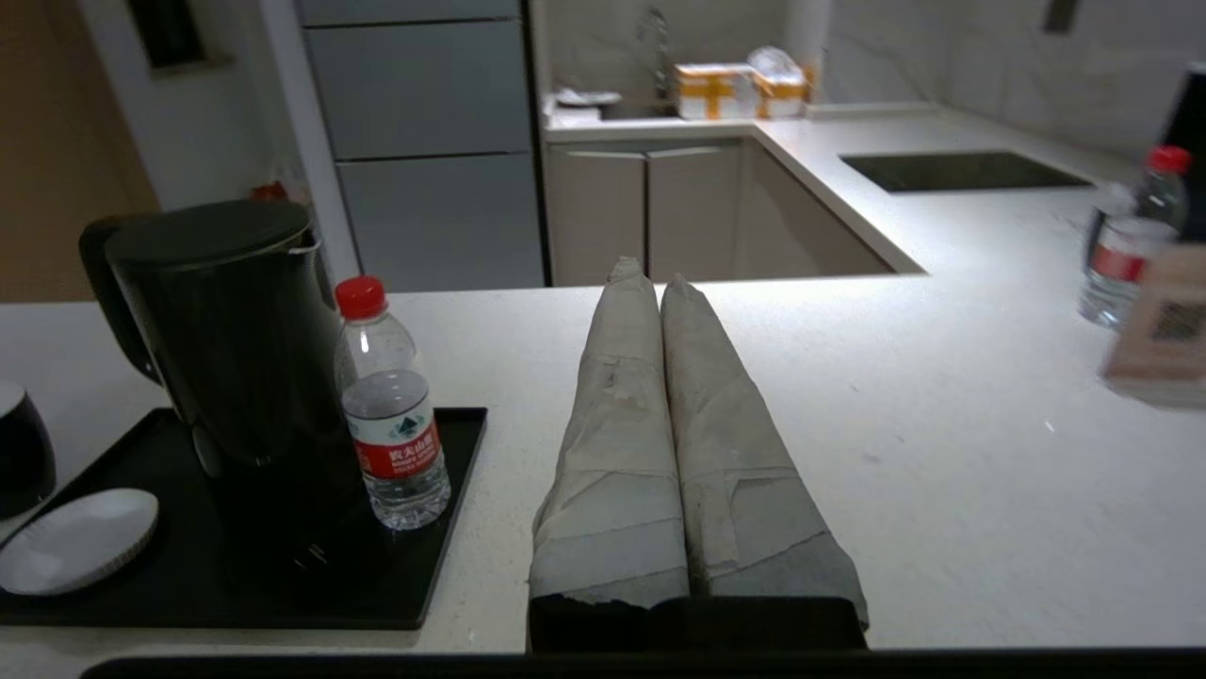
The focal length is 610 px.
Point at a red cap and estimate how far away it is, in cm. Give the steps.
Position in the image: (362, 290)
Opposite edges: (338, 303), (384, 292)
Span in pixels = sqrt((384 - 338)^2 + (303 - 292)^2) = 47 px
True span ≈ 3.1 cm
Distance from the camera = focal length * true span / span in pixels = 610 * 3.1 / 47 = 40.2 cm
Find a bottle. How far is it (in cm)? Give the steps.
Position in the image: (379, 373)
Opposite edges: (345, 415), (428, 390)
Span in pixels = sqrt((428 - 345)^2 + (415 - 390)^2) = 87 px
True span ≈ 6.1 cm
Distance from the camera = focal length * true span / span in pixels = 610 * 6.1 / 87 = 42.8 cm
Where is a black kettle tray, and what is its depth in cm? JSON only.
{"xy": [182, 587], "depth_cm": 45.3}
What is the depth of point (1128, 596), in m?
0.429
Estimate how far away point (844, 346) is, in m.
0.721
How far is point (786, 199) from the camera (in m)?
1.622
